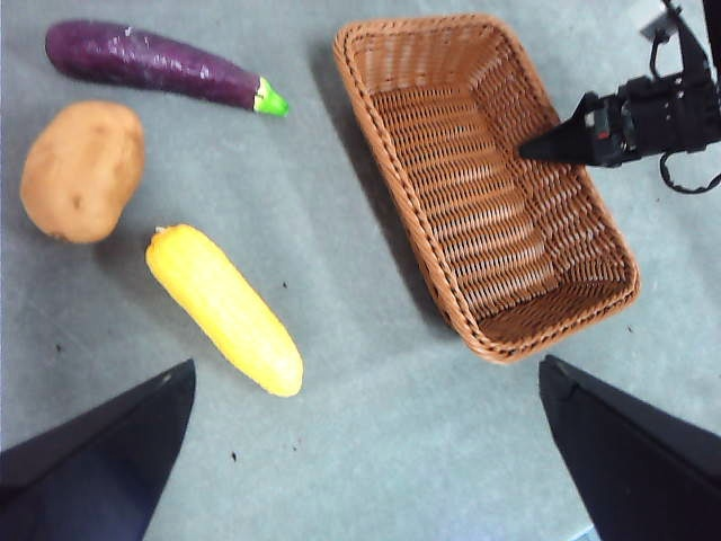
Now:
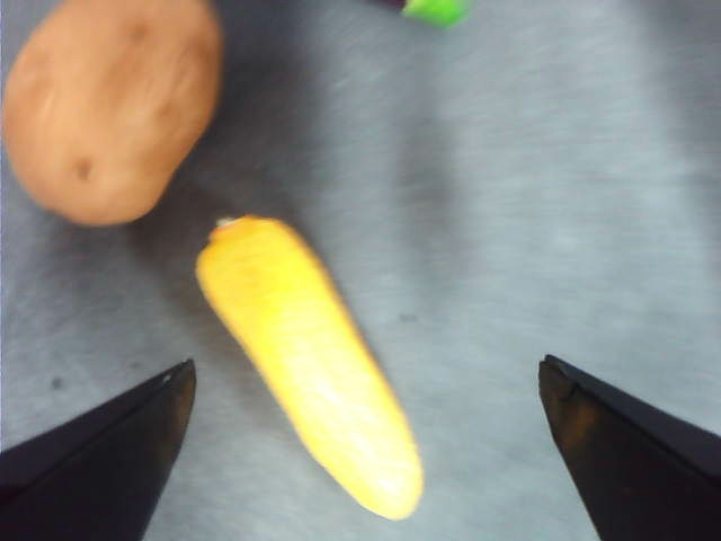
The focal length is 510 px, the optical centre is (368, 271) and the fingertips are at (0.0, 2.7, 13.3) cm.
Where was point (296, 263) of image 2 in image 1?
[207, 245]
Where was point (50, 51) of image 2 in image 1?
[52, 142]
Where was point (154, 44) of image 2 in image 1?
[110, 134]
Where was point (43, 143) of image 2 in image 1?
[53, 189]
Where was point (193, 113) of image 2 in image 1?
[133, 170]
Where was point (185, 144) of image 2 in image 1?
[129, 189]
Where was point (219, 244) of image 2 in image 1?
[157, 240]
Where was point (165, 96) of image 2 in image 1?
[118, 159]
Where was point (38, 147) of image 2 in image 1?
[50, 192]
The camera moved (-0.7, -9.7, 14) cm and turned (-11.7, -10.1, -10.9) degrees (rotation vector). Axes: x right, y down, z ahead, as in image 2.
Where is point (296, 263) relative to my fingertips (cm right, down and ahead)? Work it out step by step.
Same point in image 1: (207, 245)
Lens distortion: small
With the camera's turn undone = (207, 245) rotated by (11.7, 10.1, 10.9) degrees = (315, 119)
Disparity in y = 119 - 263 = -144 px
Pixels from centre = 119 - 271 = -152 px
Depth = (focal length * move down - pixels from centre * move ahead) / disparity = (510 * (-9.7) - (-152) * 14) / (-144) = (-4947 - (-2128)) / (-144) = -2819 / (-144) = 19.6 cm
Right of the camera = (x - centre x) * depth / focal length = (296 - 368) * 19.6 / 510 = -2.8 cm
Down from the camera = (y - centre y) * depth / focal length = (263 - 271) * 19.6 / 510 = -0.3 cm
Offset = (right, down, depth) - fingertips = (-2.8, -0.3, 19.6) - (0.0, 2.7, 13.3) = (-2.8, -3.0, 6.3) cm
Between the fingers? no
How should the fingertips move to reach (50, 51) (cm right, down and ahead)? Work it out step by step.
Same point in image 1: (52, 142)
Lens distortion: small
With the camera's turn undone = (52, 142) rotated by (11.7, 10.1, 10.9) degrees = (183, -10)
Disparity in x = 183 - 50 = 133 px
Pixels from centre = 183 - 368 = -185 px
Depth = (focal length * move right - pixels from centre * move ahead) / disparity = (510 * (-0.7) - (-185) * 14) / 133 = (-357 - (-2590)) / 133 = 2233 / 133 = 16.8 cm
Right of the camera = (x - centre x) * depth / focal length = (50 - 368) * 16.8 / 510 = -10.5 cm
Down from the camera = (y - centre y) * depth / focal length = (51 - 271) * 16.8 / 510 = -7.2 cm
Offset = (right, down, depth) - fingertips = (-10.5, -7.2, 16.8) - (0.0, 2.7, 13.3) = (-10.5, -9.9, 3.5) cm
Between the fingers? no
